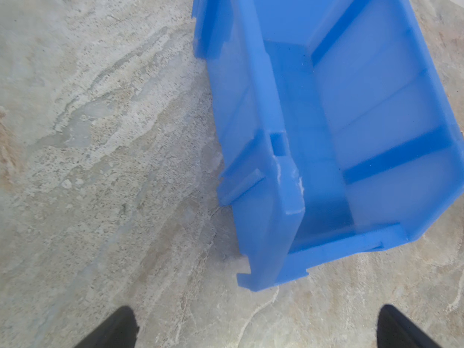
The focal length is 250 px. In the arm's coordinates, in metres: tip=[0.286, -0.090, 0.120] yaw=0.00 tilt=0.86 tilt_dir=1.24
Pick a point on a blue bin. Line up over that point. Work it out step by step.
Blue bin: pixel (345, 156)
Going straight down, the gripper lands at: (203, 294)
Gap right in the image ≈ 0.137 m
Gap up in the image ≈ 0.119 m
Image right, in the arm's axes = (cos(yaw), sin(yaw)) = (cos(0.00), sin(0.00)) = (1.000, 0.000)
Image up, in the arm's axes = (-sin(yaw), cos(yaw)) = (0.000, 1.000)
Move = gap right * image right + gap up * image up = 0.137 * (1.000, 0.000) + 0.119 * (0.000, 1.000) = (0.137, 0.119) m
New position = tip + move = (0.286, -0.090) + (0.137, 0.119) = (0.423, 0.029) m
Distance to move = sqrt(0.137^2 + 0.119^2) = 0.181 m
Lined up already (within 0.02 m)? 0.181 >= 0.02, so no
